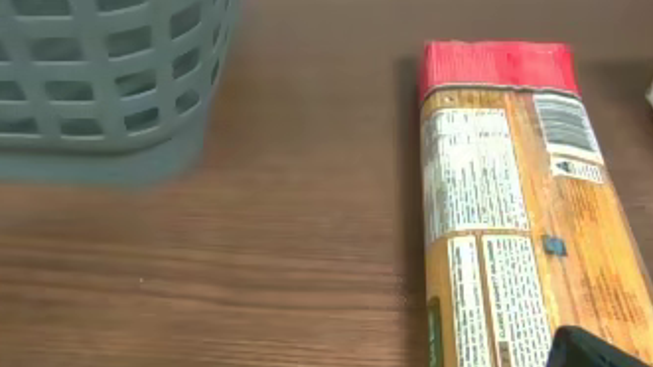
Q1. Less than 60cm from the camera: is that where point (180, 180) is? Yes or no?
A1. yes

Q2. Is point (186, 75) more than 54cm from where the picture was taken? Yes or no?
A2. no

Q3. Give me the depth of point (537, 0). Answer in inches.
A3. 18.7

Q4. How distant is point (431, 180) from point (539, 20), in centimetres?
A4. 20.7

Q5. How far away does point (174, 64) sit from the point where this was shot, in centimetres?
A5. 28.7

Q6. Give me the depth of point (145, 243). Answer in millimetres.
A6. 305

